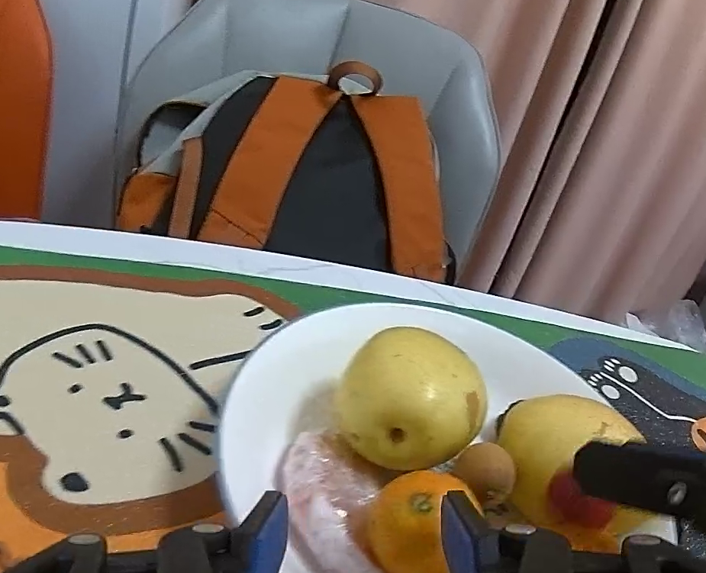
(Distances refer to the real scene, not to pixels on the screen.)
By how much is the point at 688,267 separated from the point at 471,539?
2.093m

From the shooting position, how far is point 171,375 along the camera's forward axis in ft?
0.893

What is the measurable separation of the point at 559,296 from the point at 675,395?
147.1cm

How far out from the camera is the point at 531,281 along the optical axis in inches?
68.41

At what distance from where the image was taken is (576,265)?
1.727m

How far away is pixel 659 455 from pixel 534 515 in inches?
3.63

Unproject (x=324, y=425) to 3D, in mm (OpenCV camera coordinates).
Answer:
(-13, 61, 247)

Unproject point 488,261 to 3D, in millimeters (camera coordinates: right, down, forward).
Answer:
(402, -81, 1671)

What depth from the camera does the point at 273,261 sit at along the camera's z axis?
38.8cm

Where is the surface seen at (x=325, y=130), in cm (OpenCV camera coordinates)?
(-3.2, -17.9, 63.4)

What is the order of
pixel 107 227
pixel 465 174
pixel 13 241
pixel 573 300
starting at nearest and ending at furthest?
pixel 13 241 < pixel 465 174 < pixel 107 227 < pixel 573 300

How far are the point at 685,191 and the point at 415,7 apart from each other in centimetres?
105.1

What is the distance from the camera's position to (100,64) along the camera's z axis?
32.19 inches

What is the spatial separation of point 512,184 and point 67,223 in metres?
1.146

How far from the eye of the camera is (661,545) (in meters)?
0.086

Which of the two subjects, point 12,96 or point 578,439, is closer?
point 578,439

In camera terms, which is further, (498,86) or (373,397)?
(498,86)

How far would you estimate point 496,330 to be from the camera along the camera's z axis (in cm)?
30.8

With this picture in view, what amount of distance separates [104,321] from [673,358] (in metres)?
0.444

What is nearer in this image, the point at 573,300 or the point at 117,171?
the point at 117,171

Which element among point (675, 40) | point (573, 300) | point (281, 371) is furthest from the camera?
point (573, 300)

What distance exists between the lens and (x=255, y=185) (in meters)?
0.580

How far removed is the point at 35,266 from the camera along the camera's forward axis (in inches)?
12.49
